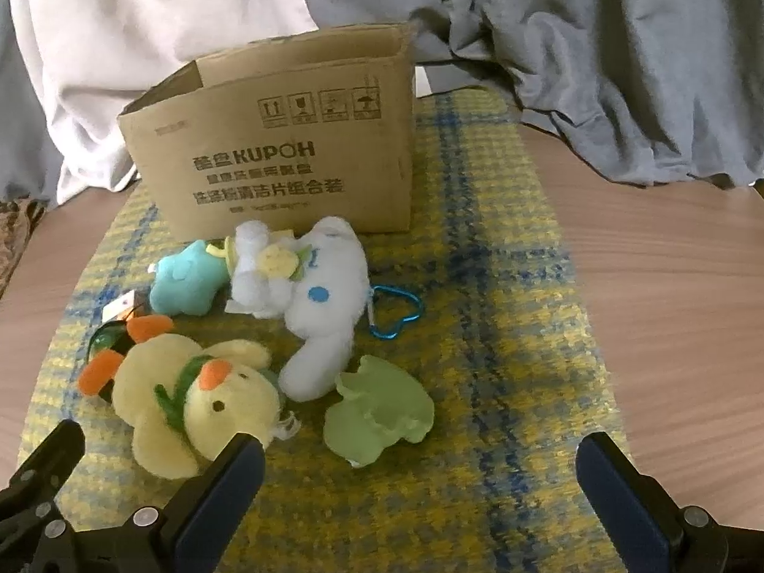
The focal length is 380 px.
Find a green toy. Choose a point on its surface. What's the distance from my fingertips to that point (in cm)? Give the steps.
Where the fingertips would meet: pixel (423, 431), depth: about 12.9 cm
Green toy: pixel (384, 405), depth: about 19.3 cm
Forward = object depth - fingertip depth = 19.3 - 12.9 = 6.4 cm
Right of the fingertips: about -1.9 cm
Down from the fingertips: about 0.4 cm
Total distance = sqrt(forward^2 + right^2 + down^2) = sqrt(6.4^2 + (-1.9)^2 + 0.4^2) = 6.7 cm
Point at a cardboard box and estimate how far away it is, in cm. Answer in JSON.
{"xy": [292, 131], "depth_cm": 22.3}
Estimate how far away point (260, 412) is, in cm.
17.9
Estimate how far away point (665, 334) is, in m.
0.258
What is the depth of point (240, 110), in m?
0.204
